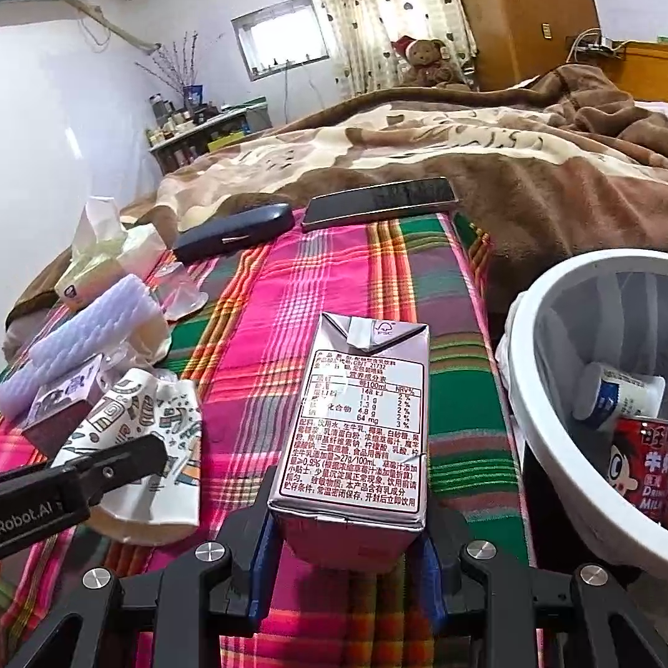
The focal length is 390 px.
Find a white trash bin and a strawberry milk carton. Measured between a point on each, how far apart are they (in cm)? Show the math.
White trash bin: at (654, 531), depth ≈ 9.5 cm
Strawberry milk carton: at (358, 425), depth ≈ 9.7 cm
Offset in the image plane ≈ 11.6 cm
Depth offset = 9.7 - 9.5 = 0.2 cm
Distance = √(offset in the image plane² + depth offset²) = √(11.6² + 0.2²) = 11.6 cm
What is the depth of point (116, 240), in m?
0.390
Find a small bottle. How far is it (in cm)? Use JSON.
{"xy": [620, 394], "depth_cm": 22.8}
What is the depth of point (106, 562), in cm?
15.4
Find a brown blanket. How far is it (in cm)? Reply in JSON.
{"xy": [535, 157], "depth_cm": 50.3}
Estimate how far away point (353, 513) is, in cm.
8.5
